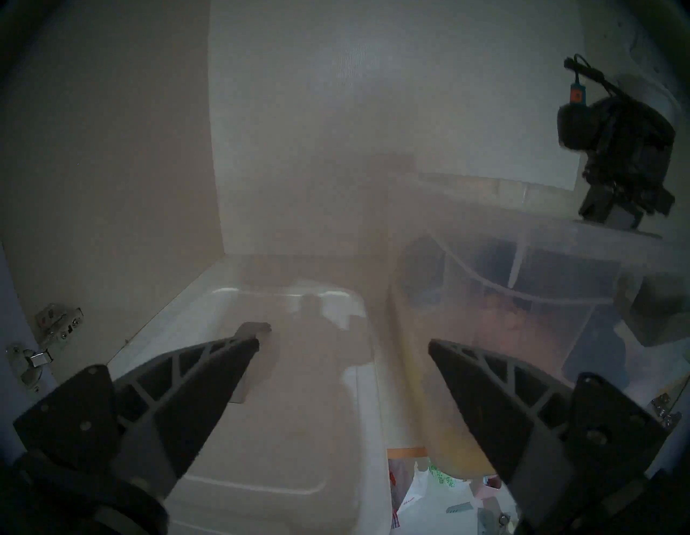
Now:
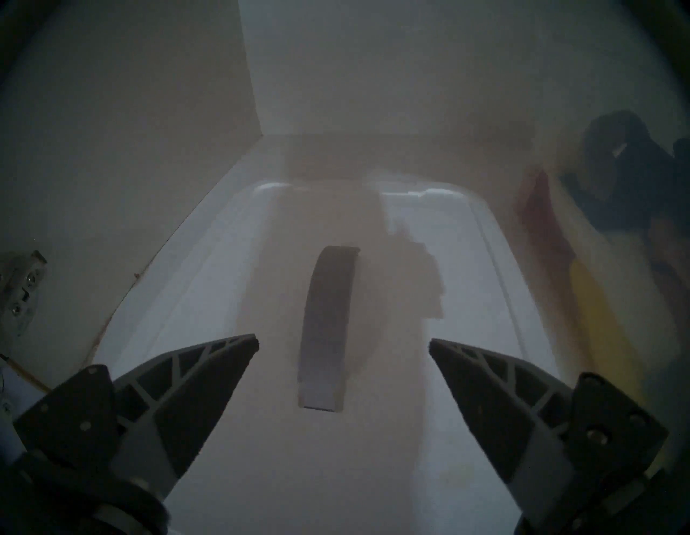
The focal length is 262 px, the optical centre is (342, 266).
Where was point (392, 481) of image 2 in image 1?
[264, 435]
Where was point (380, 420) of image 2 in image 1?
[264, 408]
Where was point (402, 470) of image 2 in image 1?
[271, 431]
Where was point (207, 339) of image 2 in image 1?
hidden
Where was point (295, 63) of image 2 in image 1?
[251, 207]
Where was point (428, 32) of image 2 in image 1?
[337, 189]
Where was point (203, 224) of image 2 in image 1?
[175, 312]
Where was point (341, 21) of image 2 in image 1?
[281, 183]
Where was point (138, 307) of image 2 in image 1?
[127, 358]
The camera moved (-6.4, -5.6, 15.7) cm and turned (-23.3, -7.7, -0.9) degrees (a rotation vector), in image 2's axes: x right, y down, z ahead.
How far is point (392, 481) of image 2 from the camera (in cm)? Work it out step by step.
Same point in image 1: (264, 435)
Lens distortion: too large to triangulate
Depth ≈ 11.8 cm
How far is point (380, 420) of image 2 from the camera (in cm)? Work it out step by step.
Same point in image 1: (264, 408)
Lens distortion: too large to triangulate
Depth ≈ 14.0 cm
